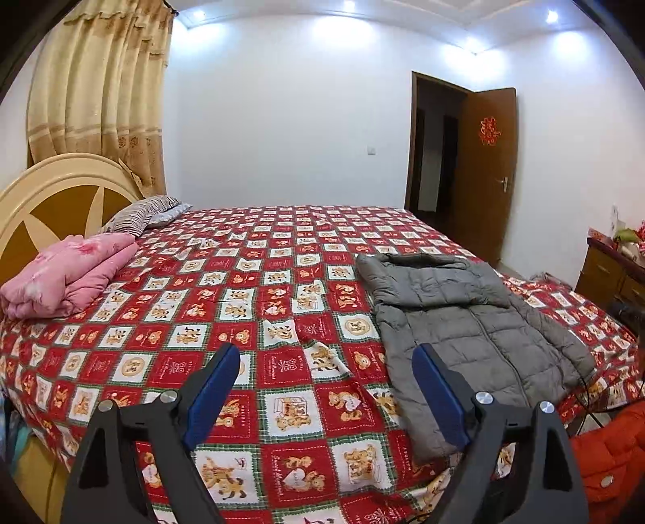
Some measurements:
depth at the surface at <468, 432>	2.4in
measured distance the bed at <241, 306> to the surface at <327, 477>	15.8in
greater camera distance (the surface at <482, 352>, the bed at <241, 306>)	the bed at <241, 306>
deeper object, the surface at <208, 249> vs the surface at <327, 477>	the surface at <208, 249>
estimated depth of the surface at <471, 370>	13.8in
range the surface at <208, 249> to the surface at <257, 165>	60.2in
